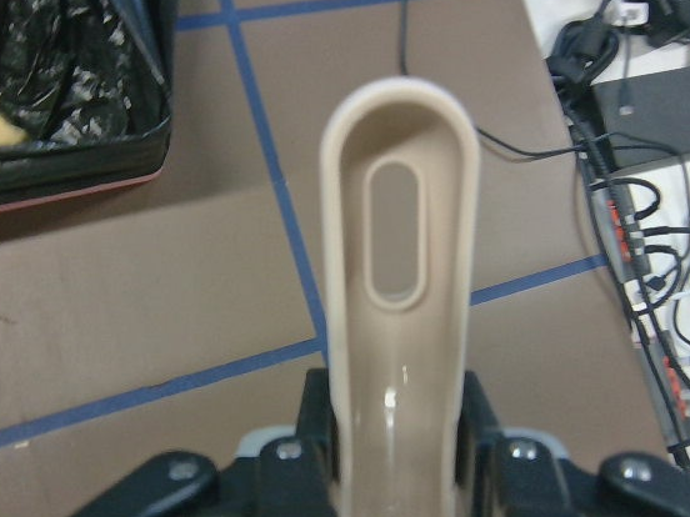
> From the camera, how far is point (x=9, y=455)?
14 inches.
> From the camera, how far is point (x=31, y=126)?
16 inches.
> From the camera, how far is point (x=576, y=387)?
20 inches.
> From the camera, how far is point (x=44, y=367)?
15 inches.
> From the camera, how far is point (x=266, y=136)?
18 inches.
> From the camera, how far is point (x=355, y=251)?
6 inches.
